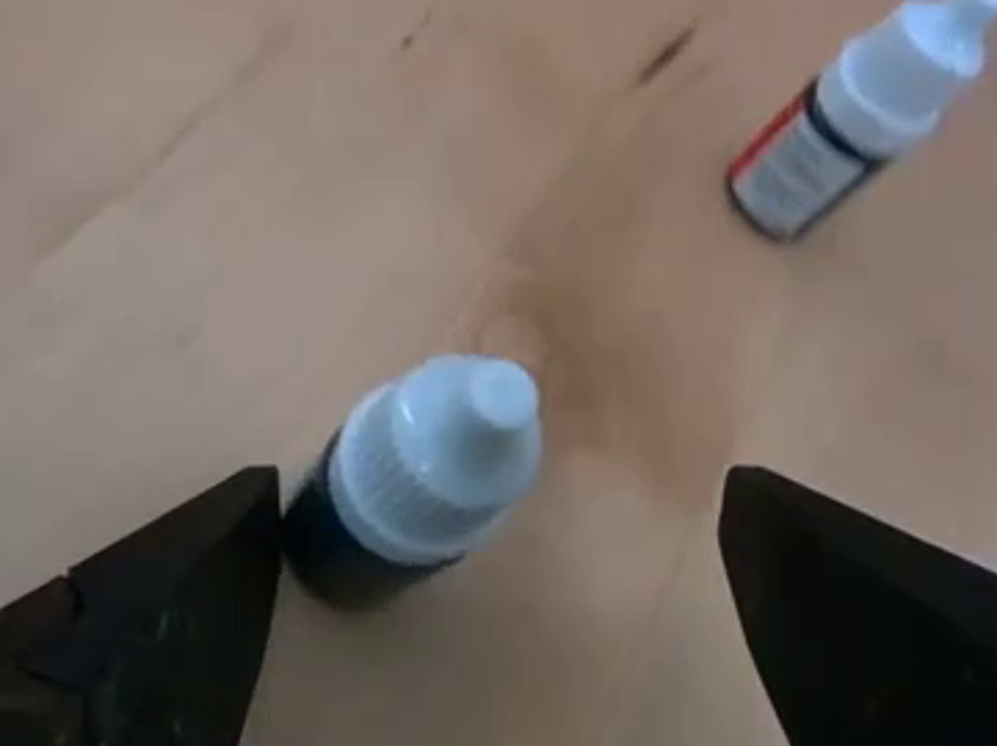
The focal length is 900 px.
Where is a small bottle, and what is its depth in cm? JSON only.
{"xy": [868, 106], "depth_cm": 13.0}
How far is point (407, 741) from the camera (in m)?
0.103
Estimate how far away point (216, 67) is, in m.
0.134
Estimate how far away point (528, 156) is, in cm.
14.5
